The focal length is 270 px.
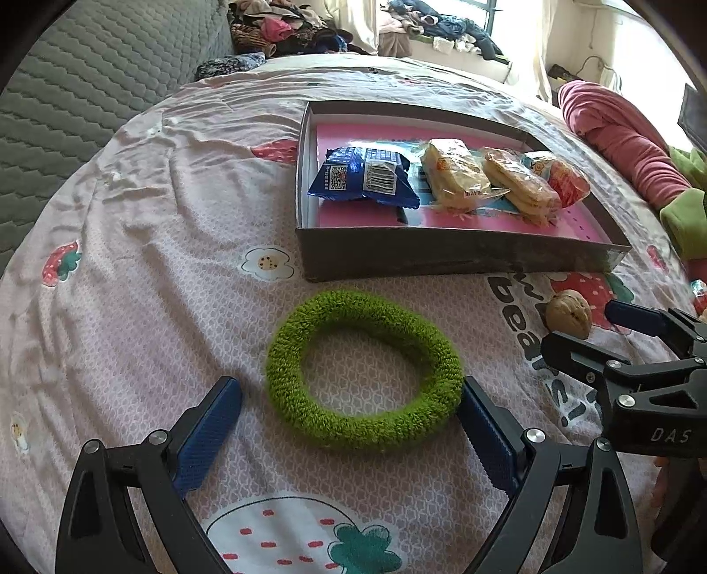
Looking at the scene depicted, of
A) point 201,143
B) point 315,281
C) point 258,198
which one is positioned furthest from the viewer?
point 201,143

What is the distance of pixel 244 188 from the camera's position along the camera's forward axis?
0.194 m

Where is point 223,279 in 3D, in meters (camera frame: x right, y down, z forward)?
(-0.070, -0.013, 0.142)

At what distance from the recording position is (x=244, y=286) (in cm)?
14.0

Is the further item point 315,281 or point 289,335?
point 315,281

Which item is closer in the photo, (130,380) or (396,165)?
(130,380)

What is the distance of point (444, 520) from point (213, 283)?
163mm

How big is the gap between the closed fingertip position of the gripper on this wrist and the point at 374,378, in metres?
0.019

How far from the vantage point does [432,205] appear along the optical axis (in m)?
0.175

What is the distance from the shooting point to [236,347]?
0.119 metres

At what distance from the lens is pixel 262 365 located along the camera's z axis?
4.54 inches

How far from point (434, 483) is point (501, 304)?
106 millimetres

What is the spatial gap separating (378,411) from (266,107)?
396mm

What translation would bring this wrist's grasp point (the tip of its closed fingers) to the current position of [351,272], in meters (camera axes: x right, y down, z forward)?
(0.002, -0.050, 0.014)

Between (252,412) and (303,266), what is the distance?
0.076 m

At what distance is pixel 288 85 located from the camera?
0.374 m

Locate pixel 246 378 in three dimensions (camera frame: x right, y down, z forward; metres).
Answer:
(-0.045, 0.033, 0.111)

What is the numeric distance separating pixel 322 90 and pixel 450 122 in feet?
0.737

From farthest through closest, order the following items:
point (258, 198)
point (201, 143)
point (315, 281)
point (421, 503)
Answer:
point (201, 143)
point (258, 198)
point (315, 281)
point (421, 503)

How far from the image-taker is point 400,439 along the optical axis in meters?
0.089

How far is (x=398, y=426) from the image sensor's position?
9.1 centimetres

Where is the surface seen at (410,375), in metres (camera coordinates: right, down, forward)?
(0.028, 0.033, 0.117)

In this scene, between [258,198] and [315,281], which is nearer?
[315,281]

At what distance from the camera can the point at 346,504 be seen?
3.28 inches

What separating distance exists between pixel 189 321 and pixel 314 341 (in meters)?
0.067

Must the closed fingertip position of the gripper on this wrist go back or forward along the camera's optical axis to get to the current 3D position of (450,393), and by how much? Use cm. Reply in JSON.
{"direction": "back", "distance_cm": 3.2}

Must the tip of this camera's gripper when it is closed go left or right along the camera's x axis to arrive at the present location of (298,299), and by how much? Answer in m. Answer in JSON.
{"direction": "left", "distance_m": 0.025}
